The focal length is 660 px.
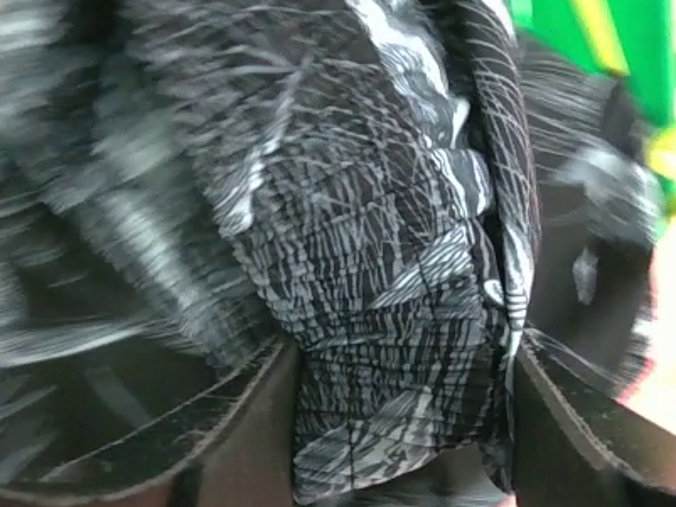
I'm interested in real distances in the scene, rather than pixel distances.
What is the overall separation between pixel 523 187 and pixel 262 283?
5.2cm

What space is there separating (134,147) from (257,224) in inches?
1.23

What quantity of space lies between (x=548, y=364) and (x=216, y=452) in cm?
6.0

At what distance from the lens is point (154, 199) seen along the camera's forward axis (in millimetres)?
137

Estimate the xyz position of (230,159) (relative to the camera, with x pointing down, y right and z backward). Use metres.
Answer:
(-0.017, -0.019, -0.120)

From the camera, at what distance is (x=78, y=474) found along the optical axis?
7.4 centimetres

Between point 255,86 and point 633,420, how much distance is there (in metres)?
0.08

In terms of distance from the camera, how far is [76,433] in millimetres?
152

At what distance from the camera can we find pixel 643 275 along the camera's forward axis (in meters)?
0.14

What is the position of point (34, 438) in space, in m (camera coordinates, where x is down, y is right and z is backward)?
(0.039, -0.064, -0.148)

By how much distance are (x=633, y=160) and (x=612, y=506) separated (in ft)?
0.33

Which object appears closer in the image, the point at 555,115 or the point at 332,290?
the point at 332,290

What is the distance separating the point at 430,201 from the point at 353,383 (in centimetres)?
3.8

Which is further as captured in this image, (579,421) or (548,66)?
(548,66)

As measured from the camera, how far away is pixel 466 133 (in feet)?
0.40

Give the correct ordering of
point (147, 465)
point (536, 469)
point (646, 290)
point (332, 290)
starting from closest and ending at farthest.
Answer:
point (147, 465)
point (536, 469)
point (332, 290)
point (646, 290)

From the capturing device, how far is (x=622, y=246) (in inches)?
5.54

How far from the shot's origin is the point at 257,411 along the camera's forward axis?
0.10 metres

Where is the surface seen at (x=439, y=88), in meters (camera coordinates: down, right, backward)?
(-0.031, 0.019, -0.121)

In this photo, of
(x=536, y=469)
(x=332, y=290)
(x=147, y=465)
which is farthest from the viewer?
(x=332, y=290)

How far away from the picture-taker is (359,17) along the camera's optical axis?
118mm

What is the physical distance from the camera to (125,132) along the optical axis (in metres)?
0.13

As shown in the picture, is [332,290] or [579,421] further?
[332,290]
